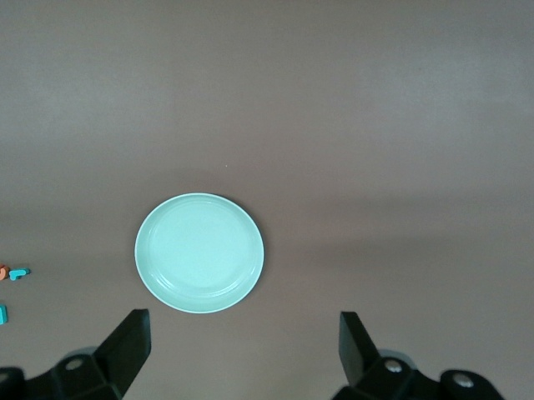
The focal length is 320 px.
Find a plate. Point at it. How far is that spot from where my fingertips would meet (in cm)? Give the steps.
Where the fingertips would meet: pixel (247, 318), depth ≈ 16.4 cm
Plate: pixel (198, 245), depth ≈ 52.2 cm
Ahead = object depth - fingertip depth = 52.2 - 16.4 = 35.8 cm
Right of the fingertips ≈ -10.2 cm
Down from the fingertips ≈ 1.2 cm
Distance = sqrt(ahead^2 + right^2 + down^2) = sqrt(35.8^2 + (-10.2)^2 + 1.2^2) = 37.2 cm
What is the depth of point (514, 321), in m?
0.584
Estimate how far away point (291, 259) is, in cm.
53.8
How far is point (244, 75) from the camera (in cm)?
47.7
